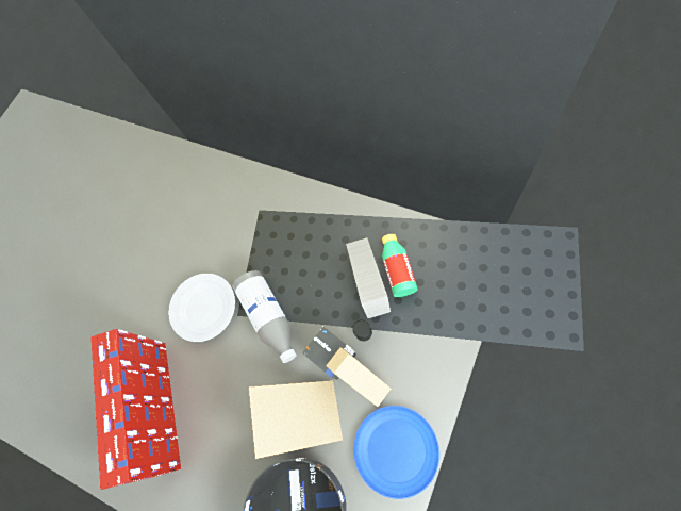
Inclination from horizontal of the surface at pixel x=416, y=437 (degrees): 2
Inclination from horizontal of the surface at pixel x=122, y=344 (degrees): 89
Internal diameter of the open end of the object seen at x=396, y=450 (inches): 6.0
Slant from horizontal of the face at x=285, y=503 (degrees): 0
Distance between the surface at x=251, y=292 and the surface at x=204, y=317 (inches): 5.7
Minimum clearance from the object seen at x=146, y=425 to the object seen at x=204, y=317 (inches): 1.4
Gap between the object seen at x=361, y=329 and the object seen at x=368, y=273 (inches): 0.5
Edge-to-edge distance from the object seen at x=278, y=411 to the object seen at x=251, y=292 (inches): 1.9
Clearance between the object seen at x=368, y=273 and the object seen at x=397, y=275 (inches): 0.6
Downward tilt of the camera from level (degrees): 68
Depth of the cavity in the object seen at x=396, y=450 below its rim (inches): 0.5
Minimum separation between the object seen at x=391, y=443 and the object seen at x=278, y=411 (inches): 1.1
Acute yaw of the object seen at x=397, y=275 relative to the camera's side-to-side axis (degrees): 77
